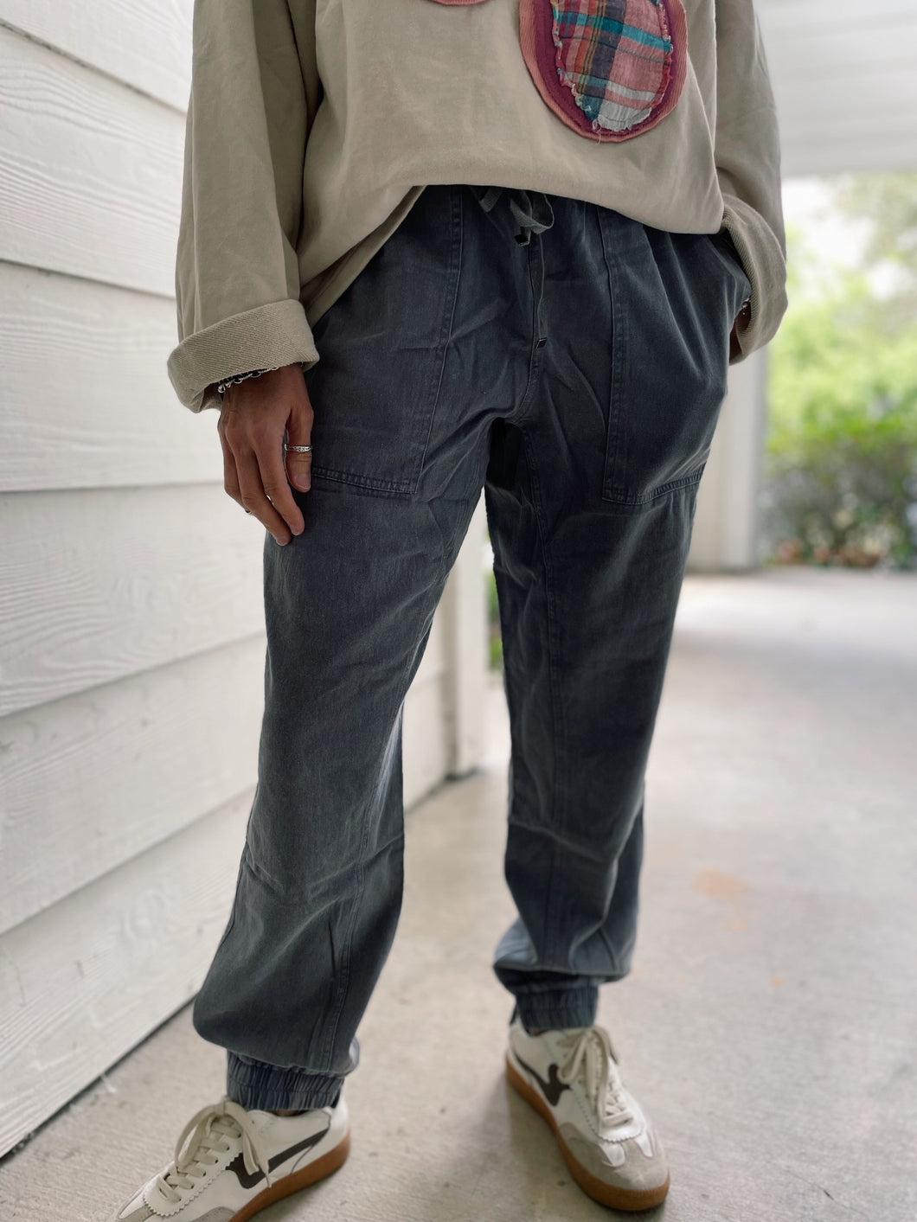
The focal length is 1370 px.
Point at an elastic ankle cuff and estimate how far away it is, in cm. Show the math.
Position in the image: (278, 1086)
Edge pixels: (227, 1079), (339, 1095)
Span in the image = √((339 − 227)² + (1095 − 1079)²) = 113 px
True span ≈ 10.8 cm
Distance = focal length × true span / span in the image = 1370 × 10.8 / 113 = 130.9 cm
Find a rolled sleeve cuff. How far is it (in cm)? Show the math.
Position in the image: (758, 275)
Edge pixels: (750, 204), (763, 345)
Span in the image = √((763 − 750)² + (345 − 204)²) = 142 px
True span ≈ 12.9 cm
Distance = focal length × true span / span in the image = 1370 × 12.9 / 142 = 124.5 cm
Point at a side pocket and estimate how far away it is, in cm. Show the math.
Position in the image: (387, 355)
Edge pixels: (351, 489), (437, 186)
Span in the image = √((437 − 351)² + (489 − 186)²) = 315 px
True span ≈ 25.8 cm
Distance = focal length × true span / span in the image = 1370 × 25.8 / 315 = 112.2 cm
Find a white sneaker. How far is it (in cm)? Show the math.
Position in the image: (589, 1115)
Edge pixels: (516, 1020), (653, 1205)
Span in the image = √((653 − 516)² + (1205 − 1020)²) = 230 px
True span ≈ 23.3 cm
Distance = focal length × true span / span in the image = 1370 × 23.3 / 230 = 138.8 cm
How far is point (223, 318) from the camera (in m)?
1.090
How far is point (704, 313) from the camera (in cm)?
122.4
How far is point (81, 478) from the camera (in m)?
1.412
